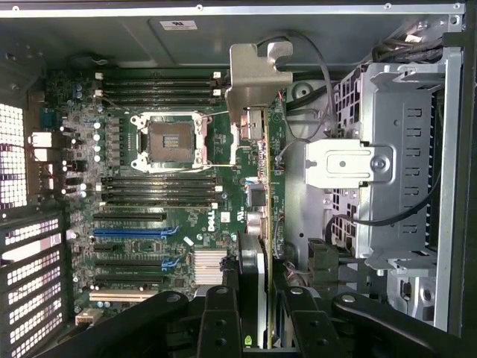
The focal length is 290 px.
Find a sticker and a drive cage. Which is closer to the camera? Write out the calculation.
Sticker: pixel (178, 24), depth ≈ 25.5 cm
Drive cage: pixel (402, 149), depth ≈ 28.5 cm
Depths: 25.5 < 28.5
Answer: sticker
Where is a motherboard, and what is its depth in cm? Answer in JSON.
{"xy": [149, 194], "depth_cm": 37.2}
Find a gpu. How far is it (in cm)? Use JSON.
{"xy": [253, 262], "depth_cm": 13.6}
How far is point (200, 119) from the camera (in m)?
0.363
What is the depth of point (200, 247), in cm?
37.8
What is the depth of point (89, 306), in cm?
38.7
